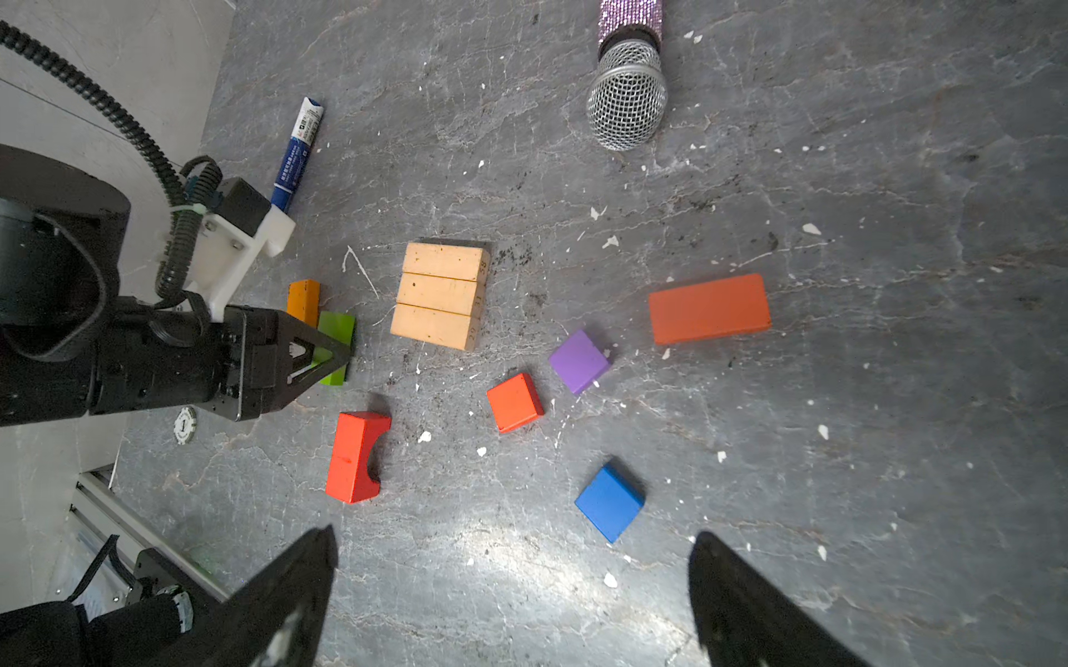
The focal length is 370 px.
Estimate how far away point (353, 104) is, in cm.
39.7
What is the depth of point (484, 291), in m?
0.293
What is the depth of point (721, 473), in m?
0.213
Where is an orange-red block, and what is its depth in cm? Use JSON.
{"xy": [361, 427], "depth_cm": 28.9}
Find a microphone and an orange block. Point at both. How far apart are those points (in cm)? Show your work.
Microphone: pixel (628, 91), depth: about 22.1 cm
Orange block: pixel (717, 309), depth: about 21.3 cm
Offset across the image: about 13.1 cm
Depth offset = 22.1 - 21.3 = 0.8 cm
Distance = sqrt(offset across the image^2 + depth offset^2) = sqrt(13.1^2 + 0.8^2) = 13.1 cm
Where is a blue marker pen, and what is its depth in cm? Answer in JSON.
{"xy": [306, 128], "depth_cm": 40.3}
